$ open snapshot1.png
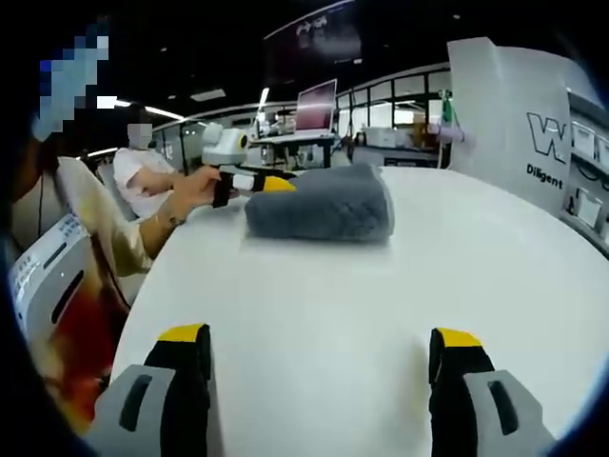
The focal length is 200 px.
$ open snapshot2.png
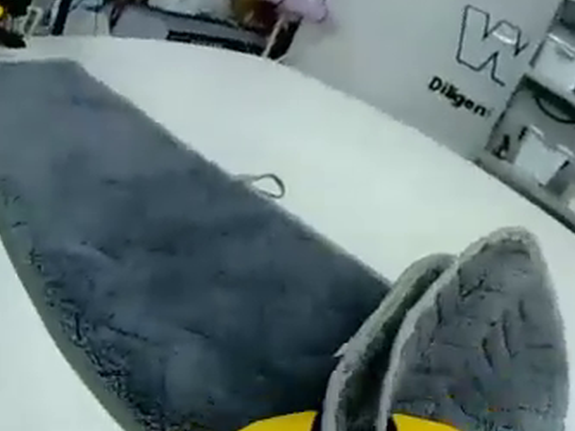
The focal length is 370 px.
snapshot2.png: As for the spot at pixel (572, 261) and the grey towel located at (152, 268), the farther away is the spot at pixel (572, 261).
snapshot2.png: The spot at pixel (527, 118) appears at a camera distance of 2.05 meters.
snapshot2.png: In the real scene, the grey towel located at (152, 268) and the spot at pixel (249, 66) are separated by 0.81 meters, point to point.
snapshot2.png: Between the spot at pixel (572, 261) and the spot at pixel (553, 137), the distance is 2.09 meters.
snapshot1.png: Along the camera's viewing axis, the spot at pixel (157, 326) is 0.12 meters out.
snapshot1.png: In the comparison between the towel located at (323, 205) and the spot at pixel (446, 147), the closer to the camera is the towel located at (323, 205).
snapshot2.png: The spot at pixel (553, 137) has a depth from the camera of 1.98 meters.
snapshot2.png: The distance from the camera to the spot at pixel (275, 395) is 0.12 meters.
